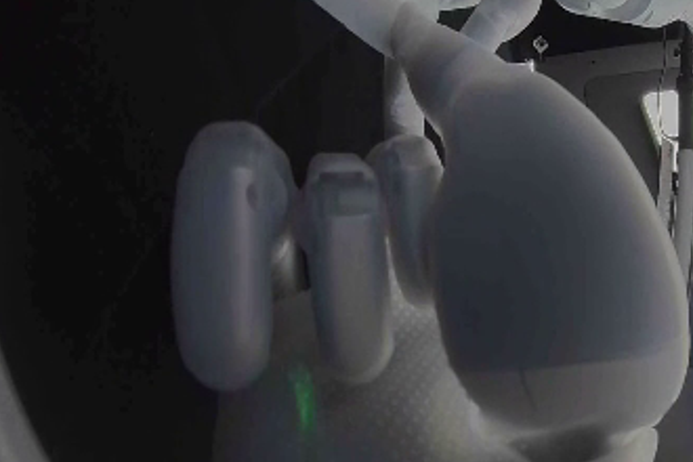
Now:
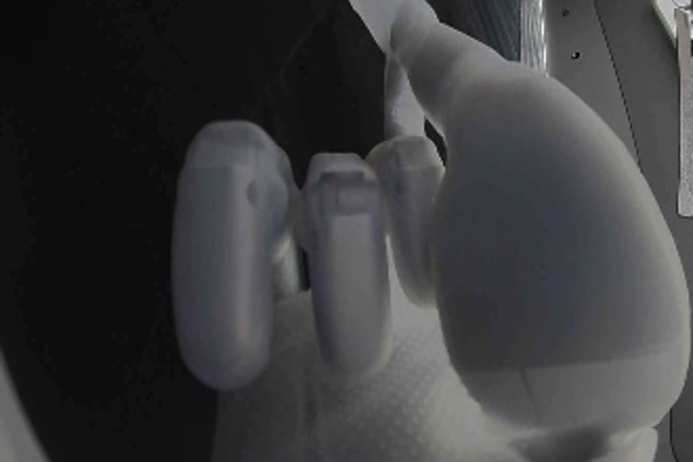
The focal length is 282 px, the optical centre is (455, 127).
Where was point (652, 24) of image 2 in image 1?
[637, 124]
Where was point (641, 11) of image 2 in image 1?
[628, 108]
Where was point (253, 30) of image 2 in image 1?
[234, 62]
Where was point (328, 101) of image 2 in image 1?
[300, 151]
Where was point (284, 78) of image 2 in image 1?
[258, 119]
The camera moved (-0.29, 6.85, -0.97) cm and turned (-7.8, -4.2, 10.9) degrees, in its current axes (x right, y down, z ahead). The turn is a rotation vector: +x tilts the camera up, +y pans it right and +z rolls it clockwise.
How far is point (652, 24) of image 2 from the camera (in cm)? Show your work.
Match in image 1: (637, 124)
Lens distortion: too large to triangulate
Depth ≈ 166.8 cm
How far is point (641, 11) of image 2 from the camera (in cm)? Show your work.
Match in image 1: (628, 108)
Lens distortion: too large to triangulate
Depth ≈ 178.6 cm
